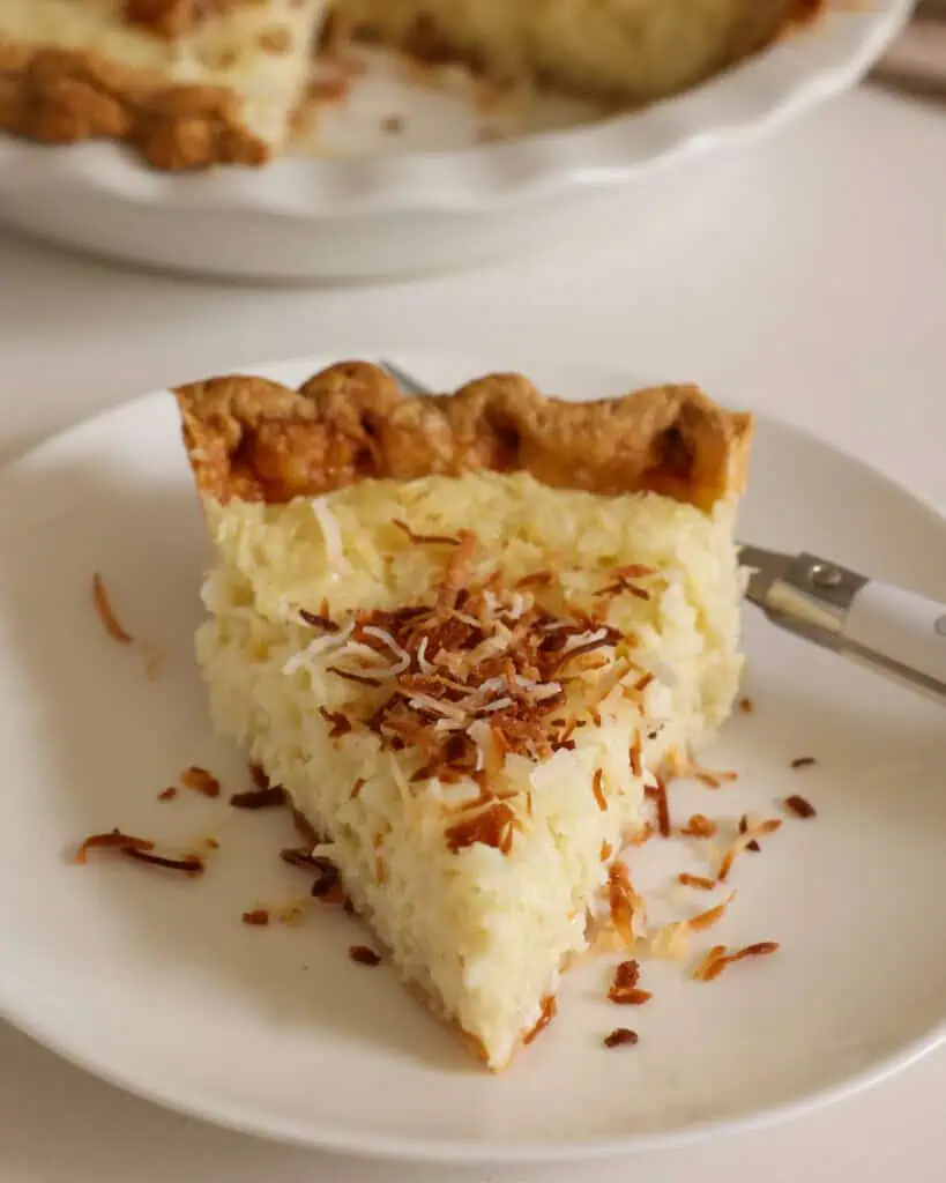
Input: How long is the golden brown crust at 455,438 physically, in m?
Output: 0.095 m
